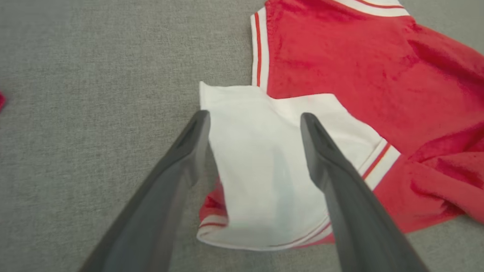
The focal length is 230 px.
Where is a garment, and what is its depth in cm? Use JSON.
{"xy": [274, 217], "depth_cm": 11.3}
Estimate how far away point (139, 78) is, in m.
0.174
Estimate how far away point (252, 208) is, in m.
0.110
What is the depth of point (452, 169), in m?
0.180
